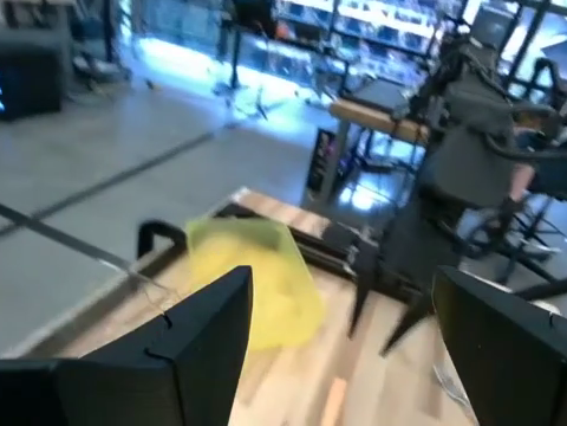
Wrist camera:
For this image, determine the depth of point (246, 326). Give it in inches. 3.9 inches
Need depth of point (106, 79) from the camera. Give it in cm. 401.0 centimetres
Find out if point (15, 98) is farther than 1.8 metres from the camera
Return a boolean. true
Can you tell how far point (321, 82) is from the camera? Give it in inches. 177.1 inches
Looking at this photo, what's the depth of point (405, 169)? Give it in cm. 302.3 centimetres
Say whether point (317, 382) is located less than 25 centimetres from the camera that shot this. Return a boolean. false
